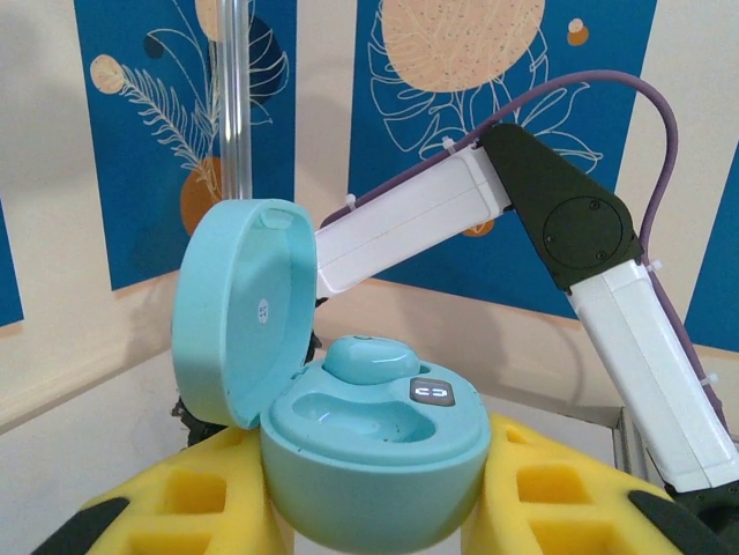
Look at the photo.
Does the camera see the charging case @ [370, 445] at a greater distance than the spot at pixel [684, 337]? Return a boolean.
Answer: False
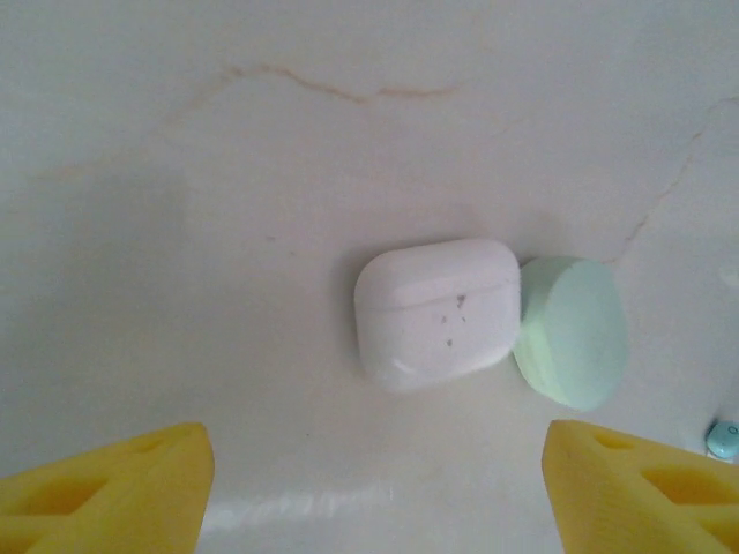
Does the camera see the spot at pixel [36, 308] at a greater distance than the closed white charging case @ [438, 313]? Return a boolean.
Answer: False
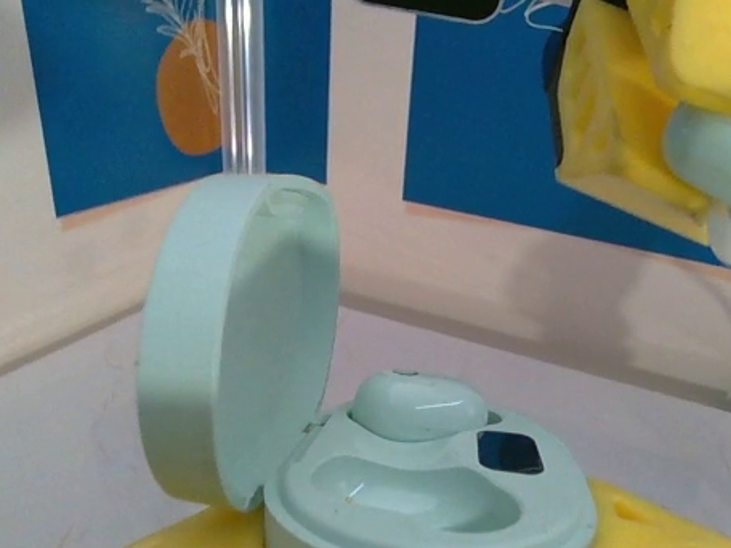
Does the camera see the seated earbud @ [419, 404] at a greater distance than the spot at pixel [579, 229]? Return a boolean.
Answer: False
